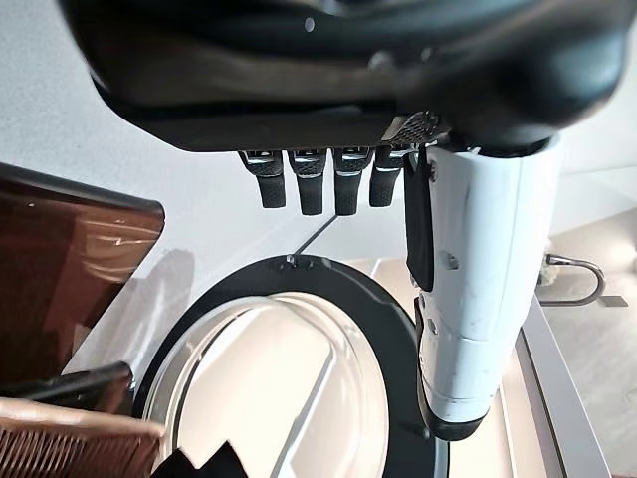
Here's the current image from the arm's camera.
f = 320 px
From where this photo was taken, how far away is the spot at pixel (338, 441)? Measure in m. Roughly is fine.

Its depth is about 0.30 meters.

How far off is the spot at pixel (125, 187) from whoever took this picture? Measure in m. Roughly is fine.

Estimated at 0.62 meters.

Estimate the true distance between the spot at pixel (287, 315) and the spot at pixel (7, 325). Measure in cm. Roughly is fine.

About 29 centimeters, straight-line.

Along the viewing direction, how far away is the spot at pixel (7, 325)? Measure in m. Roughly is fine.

Its depth is about 0.33 meters.

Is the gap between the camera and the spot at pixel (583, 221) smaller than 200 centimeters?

yes

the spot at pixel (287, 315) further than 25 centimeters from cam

yes

